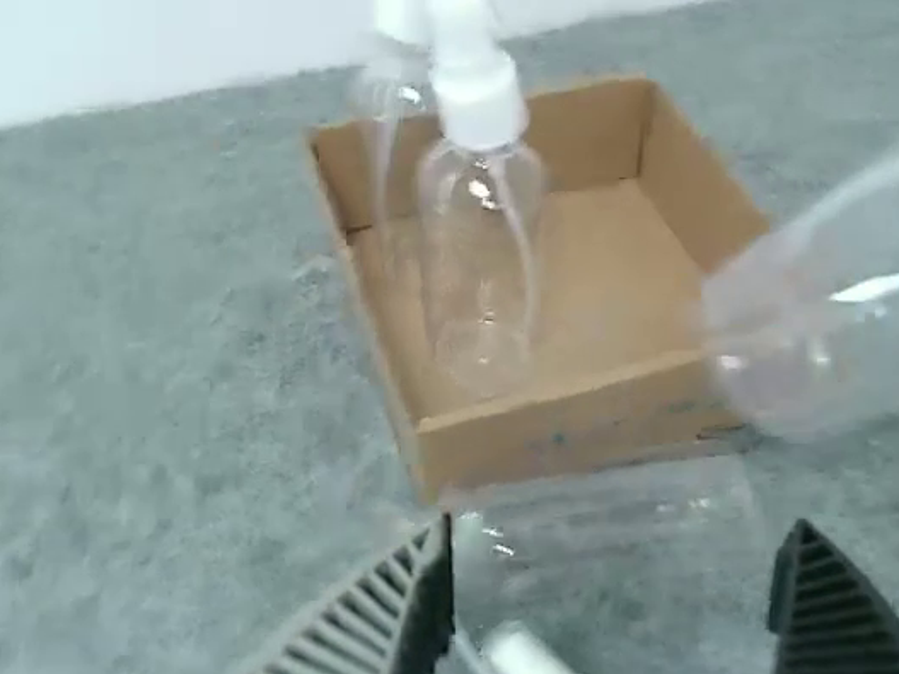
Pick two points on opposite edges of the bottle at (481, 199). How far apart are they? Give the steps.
Physical span ≈ 4.0 cm
Edges: (420, 199), (543, 199)
Span in pixels = 543 - 420 = 123 px
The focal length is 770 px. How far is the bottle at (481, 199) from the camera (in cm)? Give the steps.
Distance from the camera = focal length × physical span / span in pixels = 770 × 4.0 / 123 = 25.0 cm
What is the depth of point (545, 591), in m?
0.252
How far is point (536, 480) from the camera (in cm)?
27.7
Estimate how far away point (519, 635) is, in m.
0.236
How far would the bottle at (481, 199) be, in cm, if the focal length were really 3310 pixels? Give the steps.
Distance from the camera = focal length × physical span / span in pixels = 3310 × 4.0 / 123 = 107.6 cm
